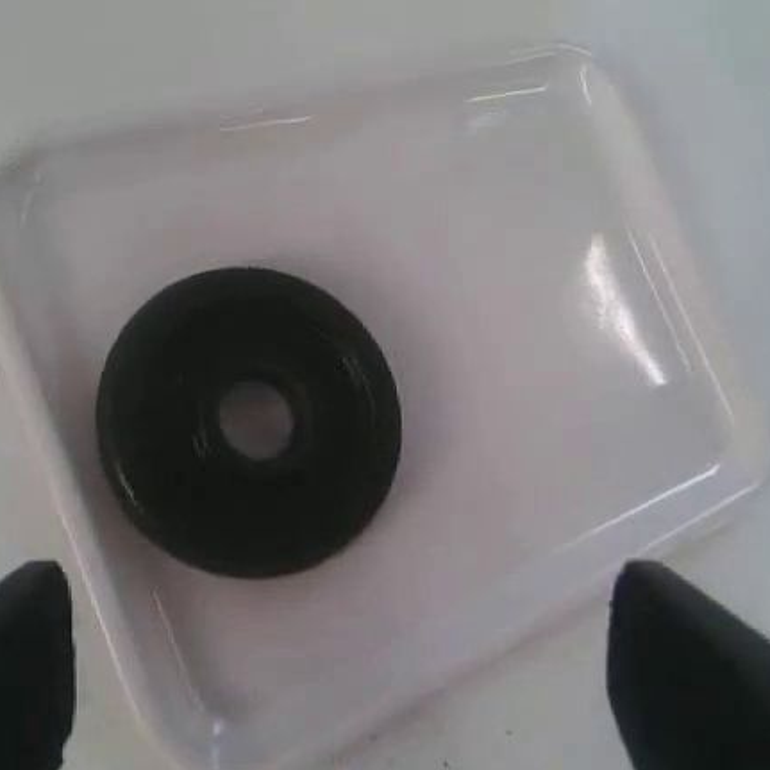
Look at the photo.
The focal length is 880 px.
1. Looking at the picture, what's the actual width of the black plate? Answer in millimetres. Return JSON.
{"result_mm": 103}
